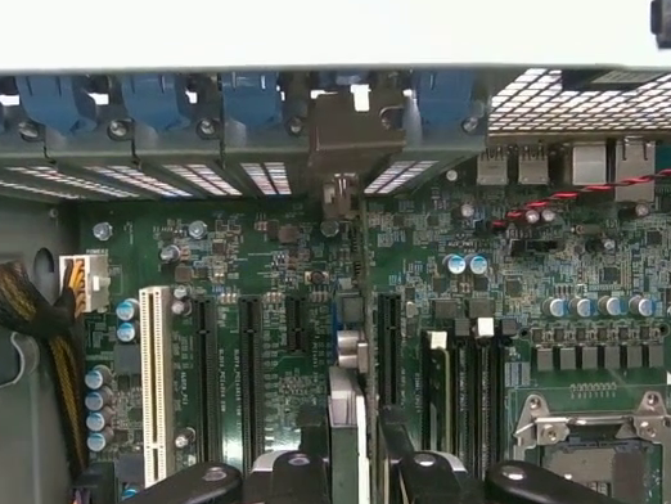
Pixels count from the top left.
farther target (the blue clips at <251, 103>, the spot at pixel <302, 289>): The spot at pixel <302, 289>.
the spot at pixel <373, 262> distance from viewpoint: 22.8 cm.
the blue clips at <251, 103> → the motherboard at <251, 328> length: 13.7 cm.
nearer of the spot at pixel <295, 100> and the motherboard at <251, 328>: The spot at pixel <295, 100>.
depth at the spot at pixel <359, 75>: 11.0 cm.
